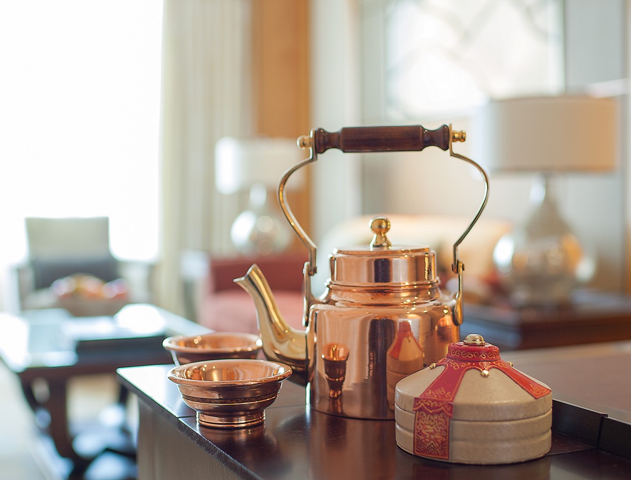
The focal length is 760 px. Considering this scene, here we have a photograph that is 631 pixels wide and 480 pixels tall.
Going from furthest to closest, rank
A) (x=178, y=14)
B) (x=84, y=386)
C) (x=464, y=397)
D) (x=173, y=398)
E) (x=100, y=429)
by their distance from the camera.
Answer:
(x=178, y=14) → (x=84, y=386) → (x=100, y=429) → (x=173, y=398) → (x=464, y=397)

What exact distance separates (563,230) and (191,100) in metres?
3.77

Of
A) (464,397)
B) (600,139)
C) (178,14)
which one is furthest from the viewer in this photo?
(178,14)

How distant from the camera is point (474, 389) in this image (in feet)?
2.31

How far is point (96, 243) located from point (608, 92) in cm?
339

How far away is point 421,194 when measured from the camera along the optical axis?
4.70 m

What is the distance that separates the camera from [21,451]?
307 centimetres

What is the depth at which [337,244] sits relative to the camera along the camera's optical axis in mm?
4199

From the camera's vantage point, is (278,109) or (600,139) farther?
(278,109)

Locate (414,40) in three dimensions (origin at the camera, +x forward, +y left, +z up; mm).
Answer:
(4590, -601, 1208)

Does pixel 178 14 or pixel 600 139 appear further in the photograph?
pixel 178 14

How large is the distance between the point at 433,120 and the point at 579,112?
6.69ft

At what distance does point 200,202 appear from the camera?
5.80m

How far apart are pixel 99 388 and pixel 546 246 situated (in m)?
2.68

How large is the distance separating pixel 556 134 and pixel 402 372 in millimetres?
1791

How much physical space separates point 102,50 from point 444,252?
3202 millimetres

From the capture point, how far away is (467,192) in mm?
4242

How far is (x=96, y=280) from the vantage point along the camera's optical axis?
429 cm

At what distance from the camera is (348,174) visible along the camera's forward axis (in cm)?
540

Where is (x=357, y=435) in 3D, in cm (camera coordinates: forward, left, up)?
(77, -4, -20)

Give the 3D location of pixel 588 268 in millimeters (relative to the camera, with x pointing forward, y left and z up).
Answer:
(2611, -942, -98)

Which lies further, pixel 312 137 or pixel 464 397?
pixel 312 137

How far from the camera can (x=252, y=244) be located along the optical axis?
4.94 meters
